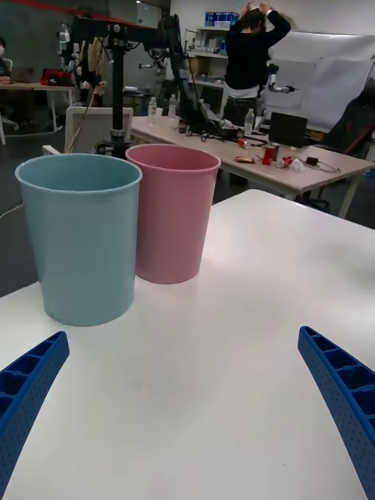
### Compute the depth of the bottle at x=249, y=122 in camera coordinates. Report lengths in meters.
About 2.437 m.

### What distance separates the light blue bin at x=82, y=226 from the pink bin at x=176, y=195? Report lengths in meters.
About 0.165 m.

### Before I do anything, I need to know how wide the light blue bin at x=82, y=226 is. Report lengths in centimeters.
About 14.2 cm.

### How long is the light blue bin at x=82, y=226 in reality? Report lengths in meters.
About 0.265 m.

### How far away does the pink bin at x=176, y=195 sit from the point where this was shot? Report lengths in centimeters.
About 48.4 cm.

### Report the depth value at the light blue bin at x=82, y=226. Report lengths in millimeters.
About 378 mm.

